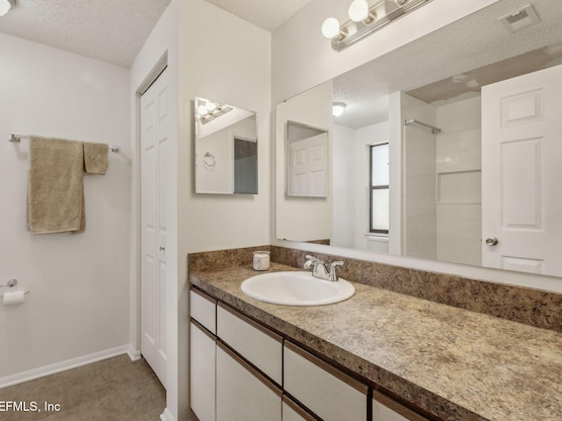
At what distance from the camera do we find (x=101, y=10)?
1643mm

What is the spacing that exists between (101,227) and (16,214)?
53 cm

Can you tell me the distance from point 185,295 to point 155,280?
63cm

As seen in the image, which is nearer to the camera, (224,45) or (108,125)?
(224,45)

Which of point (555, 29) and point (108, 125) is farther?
point (108, 125)

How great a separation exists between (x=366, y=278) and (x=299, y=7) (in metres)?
1.56

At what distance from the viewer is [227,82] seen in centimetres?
167

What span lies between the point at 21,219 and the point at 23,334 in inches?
32.7

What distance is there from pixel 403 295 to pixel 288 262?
28.9 inches

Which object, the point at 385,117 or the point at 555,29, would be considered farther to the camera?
the point at 385,117

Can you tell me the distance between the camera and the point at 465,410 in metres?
0.51

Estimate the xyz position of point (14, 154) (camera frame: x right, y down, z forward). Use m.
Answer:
(-1.89, -0.40, 1.91)

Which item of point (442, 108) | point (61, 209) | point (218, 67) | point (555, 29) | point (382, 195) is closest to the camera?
point (555, 29)

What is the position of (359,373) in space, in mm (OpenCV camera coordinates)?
(191, 399, 687)

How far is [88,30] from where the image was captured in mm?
1843

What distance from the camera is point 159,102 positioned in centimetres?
191

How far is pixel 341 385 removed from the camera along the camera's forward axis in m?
0.72

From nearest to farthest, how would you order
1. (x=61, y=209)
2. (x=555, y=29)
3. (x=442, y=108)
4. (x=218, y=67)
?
(x=555, y=29) < (x=442, y=108) < (x=218, y=67) < (x=61, y=209)

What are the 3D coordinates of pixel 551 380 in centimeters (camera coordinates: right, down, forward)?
(56, 35, 60)

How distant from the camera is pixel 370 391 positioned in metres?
0.67

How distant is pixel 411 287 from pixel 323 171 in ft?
2.45

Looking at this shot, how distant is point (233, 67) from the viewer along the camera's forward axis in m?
1.70

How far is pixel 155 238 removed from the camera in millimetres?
1999
